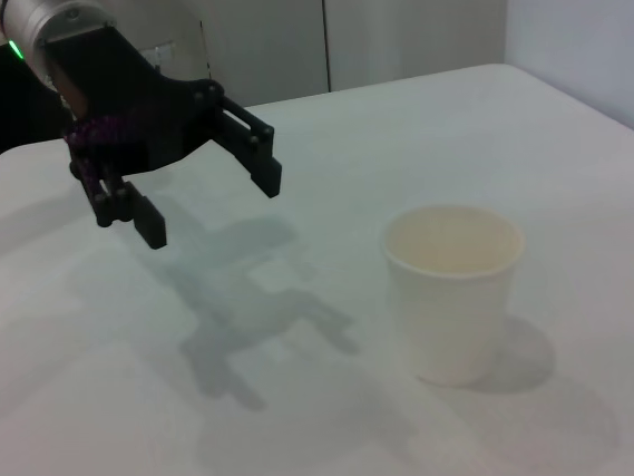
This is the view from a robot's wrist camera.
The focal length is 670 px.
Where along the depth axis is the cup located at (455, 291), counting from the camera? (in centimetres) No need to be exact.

34 centimetres

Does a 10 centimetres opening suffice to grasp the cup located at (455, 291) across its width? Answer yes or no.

yes

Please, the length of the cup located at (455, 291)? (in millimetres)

99 millimetres

